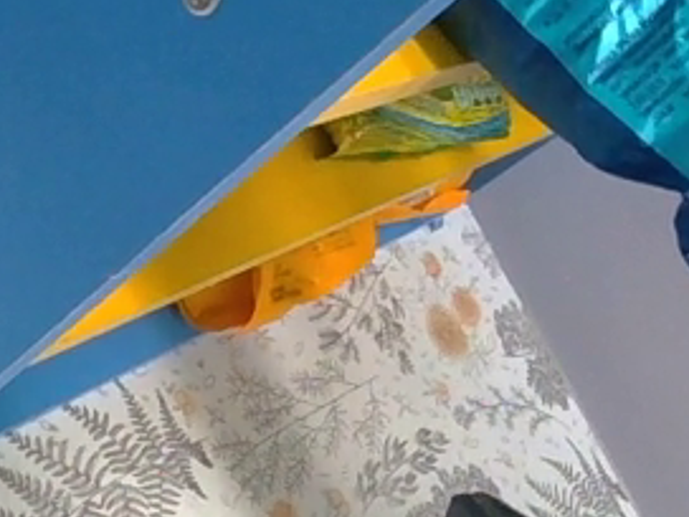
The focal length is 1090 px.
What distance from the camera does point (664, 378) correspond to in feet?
2.770

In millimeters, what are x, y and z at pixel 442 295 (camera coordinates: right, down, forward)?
(65, 27, 779)

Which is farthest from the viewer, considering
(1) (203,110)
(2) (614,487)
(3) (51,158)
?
(2) (614,487)

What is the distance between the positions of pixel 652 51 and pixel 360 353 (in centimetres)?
42.2

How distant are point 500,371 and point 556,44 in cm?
51.9

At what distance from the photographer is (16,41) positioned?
0.915 feet

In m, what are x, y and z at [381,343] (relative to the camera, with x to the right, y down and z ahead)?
(0.021, 0.055, 0.701)

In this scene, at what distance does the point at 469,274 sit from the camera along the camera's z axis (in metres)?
0.817

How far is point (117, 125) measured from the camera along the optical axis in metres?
0.270

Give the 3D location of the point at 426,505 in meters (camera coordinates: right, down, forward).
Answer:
(0.048, 0.149, 0.654)

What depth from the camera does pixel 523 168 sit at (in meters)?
0.854

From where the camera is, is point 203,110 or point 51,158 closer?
point 203,110

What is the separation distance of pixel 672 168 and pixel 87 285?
0.153m

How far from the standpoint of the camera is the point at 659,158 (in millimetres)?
281

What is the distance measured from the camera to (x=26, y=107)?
284mm

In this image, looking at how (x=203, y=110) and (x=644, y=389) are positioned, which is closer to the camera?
(x=203, y=110)

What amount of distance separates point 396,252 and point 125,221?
19.42 inches

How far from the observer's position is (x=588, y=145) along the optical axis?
29.3cm

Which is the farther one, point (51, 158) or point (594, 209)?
point (594, 209)

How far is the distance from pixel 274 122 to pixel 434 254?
1.819ft

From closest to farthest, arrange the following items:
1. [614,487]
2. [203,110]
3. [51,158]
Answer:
[203,110], [51,158], [614,487]

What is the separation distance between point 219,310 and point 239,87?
32.7 cm

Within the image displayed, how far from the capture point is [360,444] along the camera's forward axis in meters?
0.640
